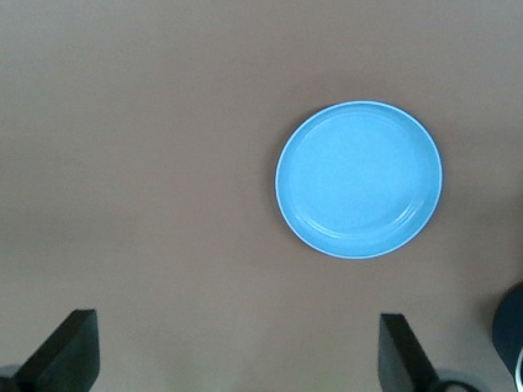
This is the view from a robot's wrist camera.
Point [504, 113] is 0 mm above the table.
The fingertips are 423 mm off the table.
